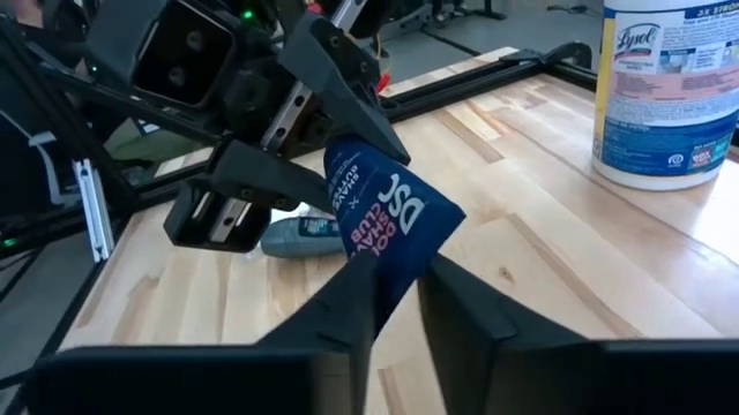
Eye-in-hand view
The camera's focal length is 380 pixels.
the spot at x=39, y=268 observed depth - 226 cm
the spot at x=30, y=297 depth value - 201 cm
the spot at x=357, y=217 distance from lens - 13 cm
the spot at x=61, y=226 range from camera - 60 cm
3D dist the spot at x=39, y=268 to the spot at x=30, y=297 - 32 cm
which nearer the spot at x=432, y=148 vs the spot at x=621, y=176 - the spot at x=621, y=176
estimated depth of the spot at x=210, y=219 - 21 cm
